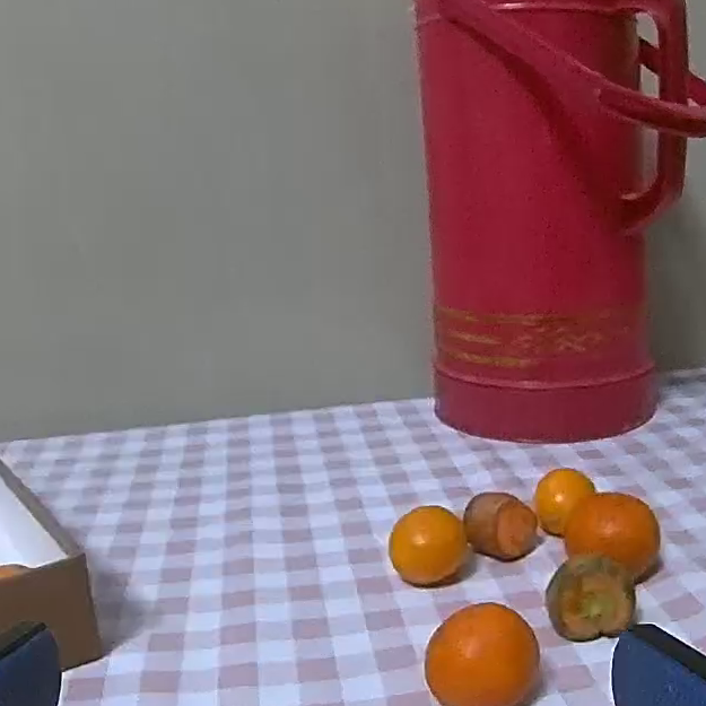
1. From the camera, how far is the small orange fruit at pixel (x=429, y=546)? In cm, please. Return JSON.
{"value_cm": 35.4}
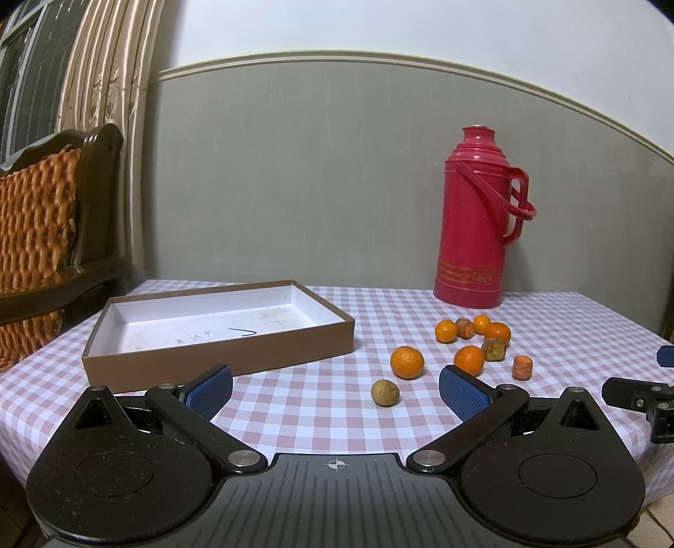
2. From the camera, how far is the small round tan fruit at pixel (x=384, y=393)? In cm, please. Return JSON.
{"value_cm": 28.9}
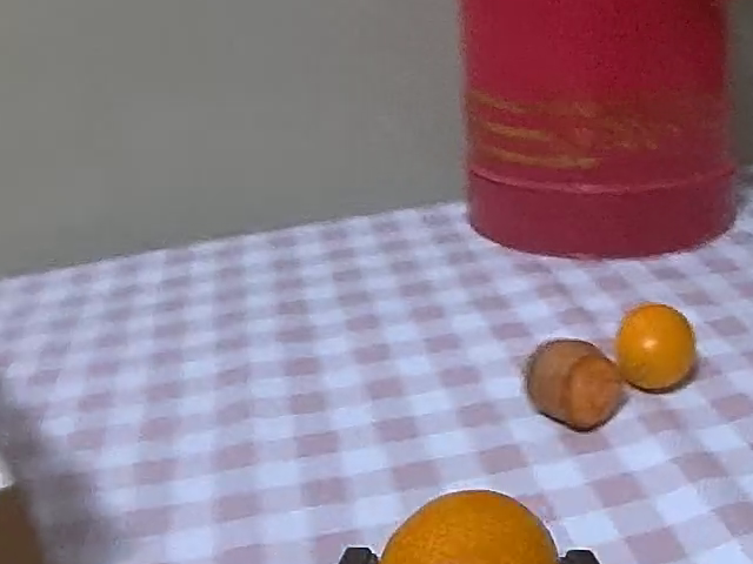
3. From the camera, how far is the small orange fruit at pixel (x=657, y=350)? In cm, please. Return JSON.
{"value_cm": 31.4}
